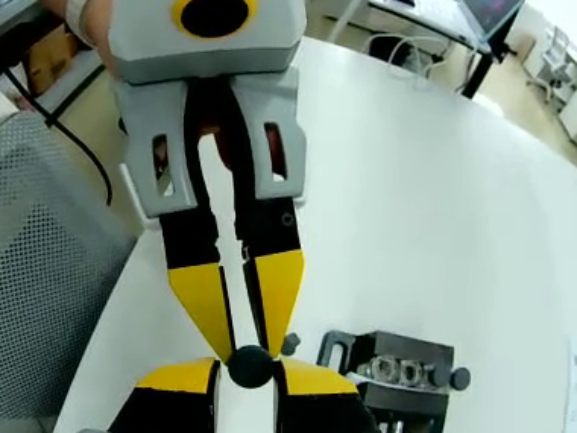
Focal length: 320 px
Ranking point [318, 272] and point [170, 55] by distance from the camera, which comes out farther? Farther: point [318, 272]
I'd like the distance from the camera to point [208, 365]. 3.8 inches, roughly.
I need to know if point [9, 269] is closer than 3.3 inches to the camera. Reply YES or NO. NO.
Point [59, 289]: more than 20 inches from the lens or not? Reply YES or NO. NO.
